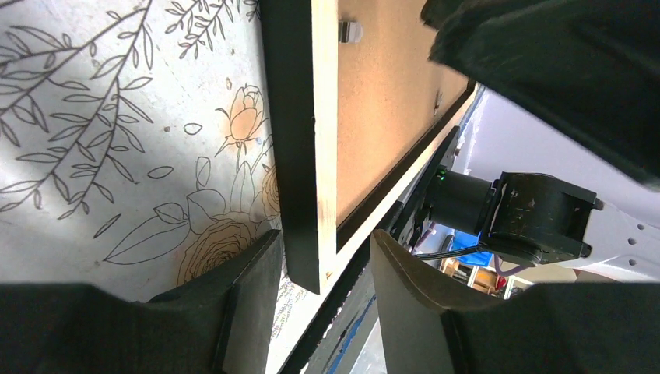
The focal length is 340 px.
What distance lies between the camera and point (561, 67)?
96mm

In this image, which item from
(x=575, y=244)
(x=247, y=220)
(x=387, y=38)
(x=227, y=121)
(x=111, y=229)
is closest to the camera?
(x=111, y=229)

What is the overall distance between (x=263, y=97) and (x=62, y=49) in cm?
6.1

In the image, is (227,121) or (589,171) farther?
(589,171)

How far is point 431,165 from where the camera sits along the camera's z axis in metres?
0.377

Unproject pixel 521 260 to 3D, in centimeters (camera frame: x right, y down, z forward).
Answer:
(18.2, 6.7, 31.8)

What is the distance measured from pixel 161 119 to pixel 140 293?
5.2 cm

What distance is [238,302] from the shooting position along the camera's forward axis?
0.074m

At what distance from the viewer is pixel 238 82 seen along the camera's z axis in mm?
107

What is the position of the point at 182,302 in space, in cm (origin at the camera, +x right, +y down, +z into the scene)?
(-3.0, 2.2, 6.7)

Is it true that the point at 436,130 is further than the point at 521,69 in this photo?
Yes

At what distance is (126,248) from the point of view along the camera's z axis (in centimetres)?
9.0

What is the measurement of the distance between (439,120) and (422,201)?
0.087 meters

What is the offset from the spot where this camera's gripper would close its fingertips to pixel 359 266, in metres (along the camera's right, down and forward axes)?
(0.025, 0.043, 0.127)

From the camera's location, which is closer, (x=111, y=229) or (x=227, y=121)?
(x=111, y=229)

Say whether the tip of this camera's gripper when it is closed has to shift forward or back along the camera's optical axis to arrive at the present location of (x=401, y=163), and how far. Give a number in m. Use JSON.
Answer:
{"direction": "forward", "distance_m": 0.100}

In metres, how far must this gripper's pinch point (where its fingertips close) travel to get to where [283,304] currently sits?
0.056

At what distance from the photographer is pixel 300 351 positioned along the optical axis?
22.9 centimetres

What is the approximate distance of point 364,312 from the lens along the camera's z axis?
0.316 metres

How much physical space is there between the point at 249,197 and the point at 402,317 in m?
0.074

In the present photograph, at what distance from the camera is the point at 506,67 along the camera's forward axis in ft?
0.326

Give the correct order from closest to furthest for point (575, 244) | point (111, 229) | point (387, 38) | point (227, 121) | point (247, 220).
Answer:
point (111, 229) < point (227, 121) < point (247, 220) < point (387, 38) < point (575, 244)

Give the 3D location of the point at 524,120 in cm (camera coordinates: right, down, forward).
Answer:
(34.7, -12.6, 59.8)

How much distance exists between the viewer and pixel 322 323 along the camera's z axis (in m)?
0.245

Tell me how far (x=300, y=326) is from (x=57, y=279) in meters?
0.150

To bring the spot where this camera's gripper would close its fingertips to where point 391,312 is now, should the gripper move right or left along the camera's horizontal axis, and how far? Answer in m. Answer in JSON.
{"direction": "right", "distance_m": 0.019}

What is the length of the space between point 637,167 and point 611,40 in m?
0.039
